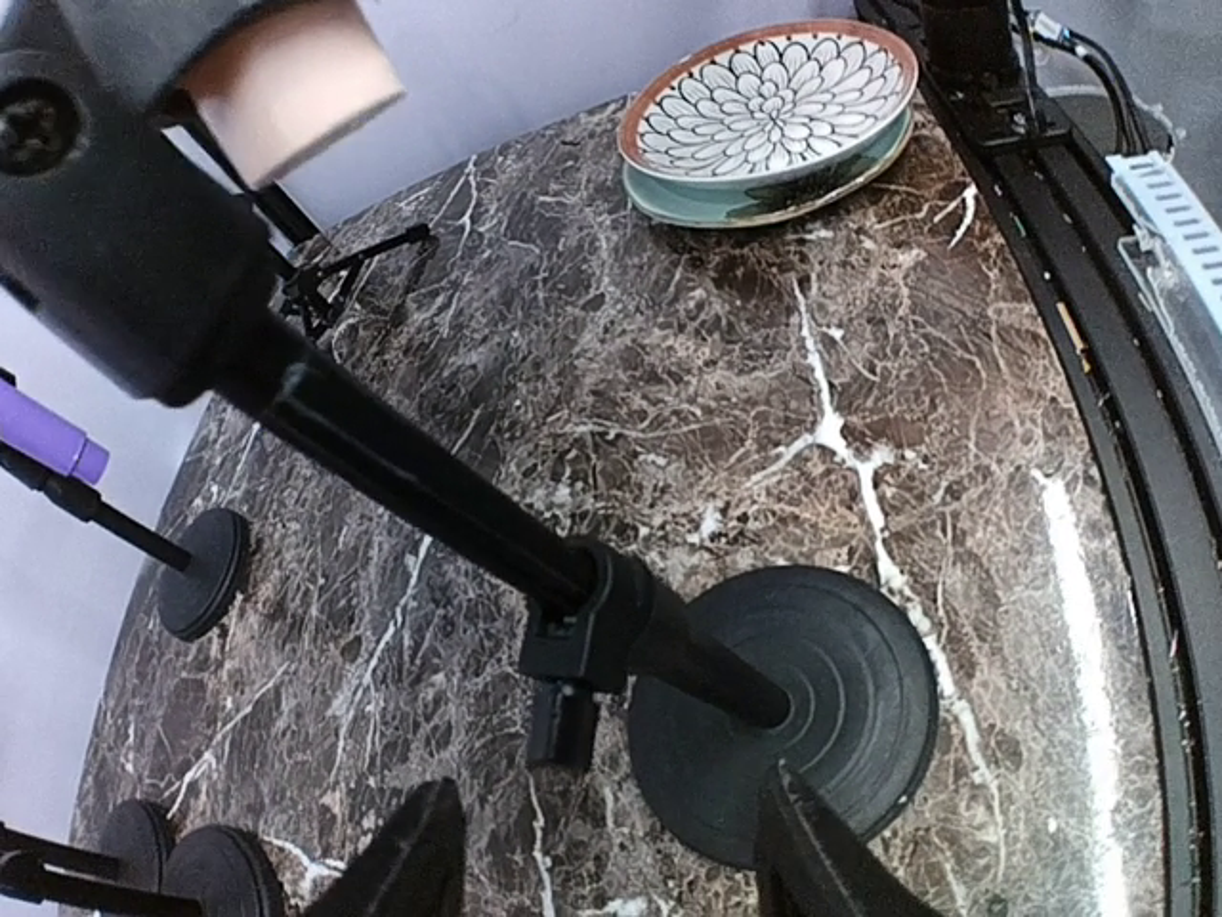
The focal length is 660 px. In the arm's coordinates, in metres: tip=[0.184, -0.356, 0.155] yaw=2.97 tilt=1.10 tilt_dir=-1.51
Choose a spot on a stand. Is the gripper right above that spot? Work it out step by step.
Stand: at (201, 568)
Spot straight below the gripper: (784, 834)
Error right in the image ≈ -0.382 m
Error up in the image ≈ 0.173 m
Image right, in the arm's axes = (cos(yaw), sin(yaw)) = (cos(2.97), sin(2.97)) = (-0.985, 0.171)
Image up, in the arm's axes = (-sin(yaw), cos(yaw)) = (-0.171, -0.985)
Move = error right * image right + error up * image up = -0.382 * (-0.985, 0.171) + 0.173 * (-0.171, -0.985) = (0.347, -0.236) m
Goal = tip + move = (0.184, -0.356) + (0.347, -0.236) = (0.531, -0.592) m
Distance to move = sqrt(0.347^2 + (-0.236)^2) = 0.420 m
Lined up (within 0.02 m)? 0.420 >= 0.02, so no
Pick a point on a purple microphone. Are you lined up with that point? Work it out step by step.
Purple microphone: at (35, 430)
Spot straight below the gripper: (784, 834)
Error right in the image ≈ -0.349 m
Error up in the image ≈ 0.176 m
Image right, in the arm's axes = (cos(yaw), sin(yaw)) = (cos(2.97), sin(2.97)) = (-0.985, 0.171)
Image up, in the arm's axes = (-sin(yaw), cos(yaw)) = (-0.171, -0.985)
Move = error right * image right + error up * image up = -0.349 * (-0.985, 0.171) + 0.176 * (-0.171, -0.985) = (0.314, -0.233) m
Goal = tip + move = (0.184, -0.356) + (0.314, -0.233) = (0.498, -0.589) m
Distance to move = sqrt(0.314^2 + (-0.233)^2) = 0.391 m
Lined up (within 0.02 m)? 0.391 >= 0.02, so no
